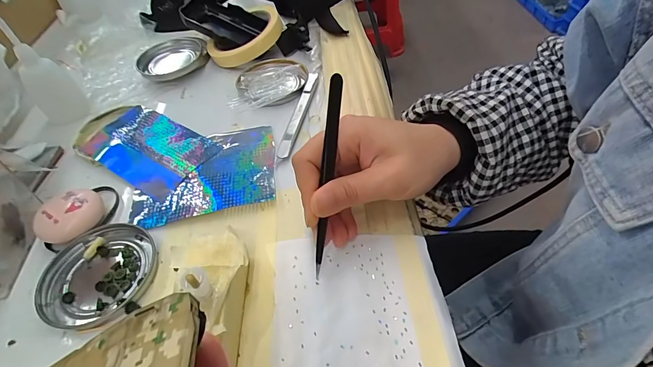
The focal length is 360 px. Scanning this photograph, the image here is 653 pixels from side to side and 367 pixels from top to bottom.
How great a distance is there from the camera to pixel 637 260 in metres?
0.186

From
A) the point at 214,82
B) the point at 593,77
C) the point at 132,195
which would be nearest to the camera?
the point at 593,77

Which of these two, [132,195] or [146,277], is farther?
[132,195]

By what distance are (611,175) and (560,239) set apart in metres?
0.060

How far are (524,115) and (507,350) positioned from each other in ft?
0.716

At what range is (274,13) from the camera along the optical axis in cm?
43.3

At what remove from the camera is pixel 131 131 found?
351 mm

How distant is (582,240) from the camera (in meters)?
0.218

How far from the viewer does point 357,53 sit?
0.424 m

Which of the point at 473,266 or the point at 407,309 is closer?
the point at 407,309

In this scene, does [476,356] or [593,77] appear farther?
[476,356]

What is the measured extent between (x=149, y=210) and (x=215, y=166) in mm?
64

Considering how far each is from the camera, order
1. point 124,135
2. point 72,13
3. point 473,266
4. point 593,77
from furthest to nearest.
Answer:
point 72,13 → point 473,266 → point 124,135 → point 593,77

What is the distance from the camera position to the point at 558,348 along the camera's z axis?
250 millimetres

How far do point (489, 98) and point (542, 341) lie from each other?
0.623 ft

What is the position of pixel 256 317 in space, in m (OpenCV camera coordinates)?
(-0.045, 0.085, 0.227)

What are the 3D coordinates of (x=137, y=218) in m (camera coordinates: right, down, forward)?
(-0.155, 0.029, 0.292)

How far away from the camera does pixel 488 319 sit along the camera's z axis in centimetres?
37.8

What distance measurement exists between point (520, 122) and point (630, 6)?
0.092 metres

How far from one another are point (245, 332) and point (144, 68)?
35.8 centimetres

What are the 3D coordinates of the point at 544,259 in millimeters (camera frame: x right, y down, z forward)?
(160, 56, 261)

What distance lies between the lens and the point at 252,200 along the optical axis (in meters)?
0.285

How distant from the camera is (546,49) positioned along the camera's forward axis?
1.145 ft
